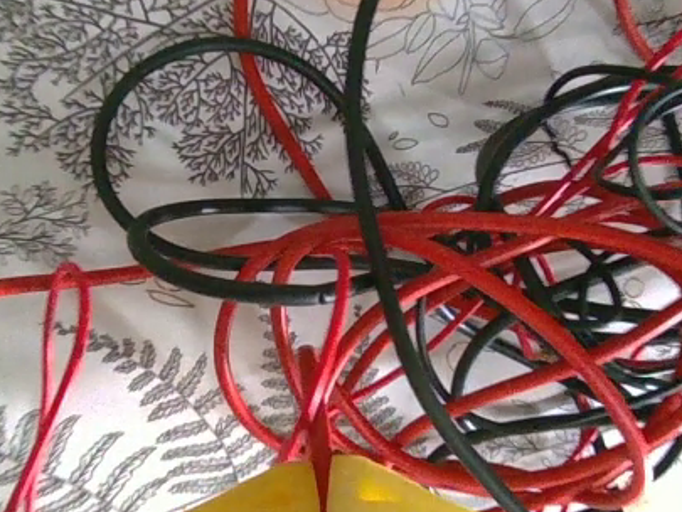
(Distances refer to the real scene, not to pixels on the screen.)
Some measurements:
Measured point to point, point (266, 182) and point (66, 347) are 5.6 cm apart.
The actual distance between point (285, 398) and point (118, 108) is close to 7.4 cm.
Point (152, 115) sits 13.9 cm from the camera.
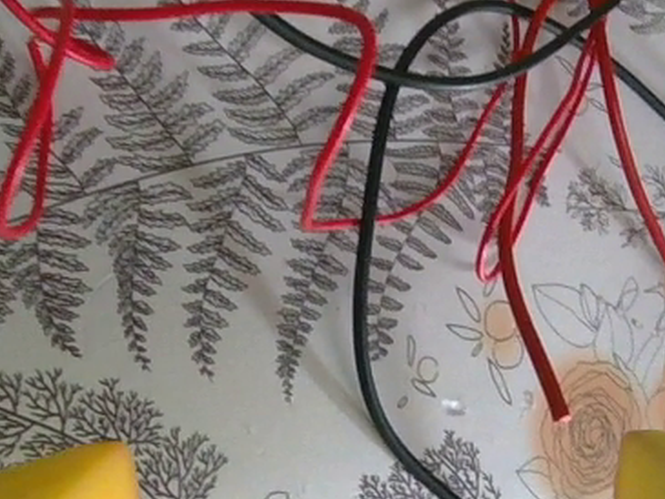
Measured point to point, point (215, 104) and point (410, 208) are 5.1 cm apart.
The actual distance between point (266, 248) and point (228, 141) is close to 2.4 cm.
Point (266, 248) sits 15.0 cm from the camera.
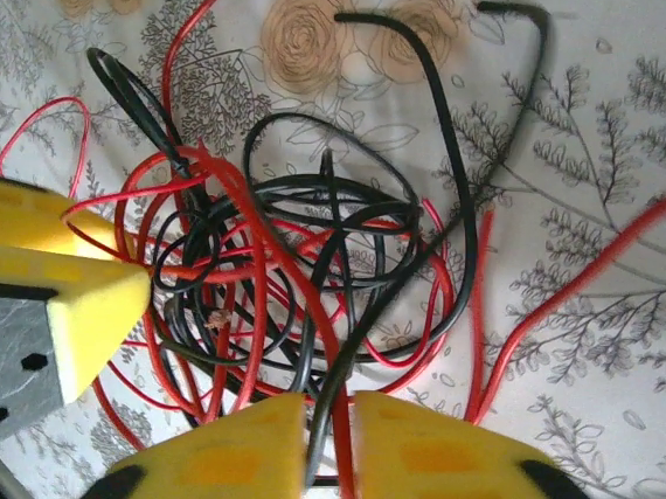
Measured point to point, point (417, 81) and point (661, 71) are 6.3 cm apart.
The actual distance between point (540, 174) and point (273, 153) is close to 9.3 cm.
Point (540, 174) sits 12.8 cm from the camera.
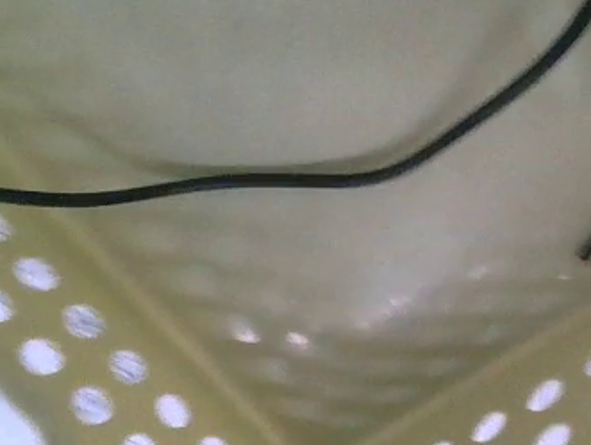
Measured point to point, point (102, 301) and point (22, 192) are 3.1 cm apart.
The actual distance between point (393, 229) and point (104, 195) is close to 7.3 cm.
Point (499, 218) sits 15.4 cm from the camera.
